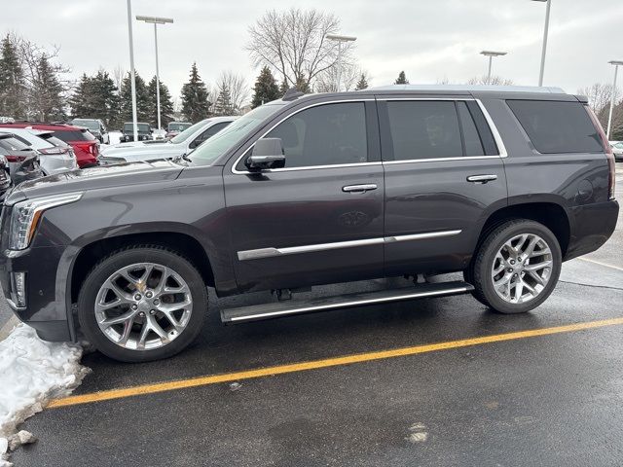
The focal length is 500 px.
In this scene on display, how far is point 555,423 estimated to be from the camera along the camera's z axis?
289 cm

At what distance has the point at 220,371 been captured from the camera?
3564mm

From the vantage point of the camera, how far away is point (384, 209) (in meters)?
3.95

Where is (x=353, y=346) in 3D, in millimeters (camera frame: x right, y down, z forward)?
(334, 894, 3959)

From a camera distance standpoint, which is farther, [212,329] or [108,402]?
[212,329]

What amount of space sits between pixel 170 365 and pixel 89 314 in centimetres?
67

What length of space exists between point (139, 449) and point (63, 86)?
127ft

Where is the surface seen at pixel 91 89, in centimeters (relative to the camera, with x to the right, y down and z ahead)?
(-2583, -1701, 5909)

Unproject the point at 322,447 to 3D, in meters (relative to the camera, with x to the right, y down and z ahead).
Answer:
(0.06, 1.14, 2.68)

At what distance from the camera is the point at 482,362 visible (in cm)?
369

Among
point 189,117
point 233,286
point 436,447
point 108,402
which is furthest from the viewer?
point 189,117

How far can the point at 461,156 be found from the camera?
13.9 ft

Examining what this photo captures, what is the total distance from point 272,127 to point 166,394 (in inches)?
81.0

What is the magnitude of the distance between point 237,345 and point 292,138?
169cm

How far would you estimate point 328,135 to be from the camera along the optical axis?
13.0 feet

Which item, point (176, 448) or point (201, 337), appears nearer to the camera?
point (176, 448)

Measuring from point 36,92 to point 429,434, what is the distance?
36180mm

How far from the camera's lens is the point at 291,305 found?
3.85 meters

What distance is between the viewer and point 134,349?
11.8ft

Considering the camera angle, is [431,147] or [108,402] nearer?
[108,402]

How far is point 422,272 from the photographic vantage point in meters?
4.34

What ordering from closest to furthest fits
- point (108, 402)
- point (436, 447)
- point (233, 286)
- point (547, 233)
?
point (436, 447) < point (108, 402) < point (233, 286) < point (547, 233)

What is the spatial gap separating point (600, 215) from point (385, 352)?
2.44 m
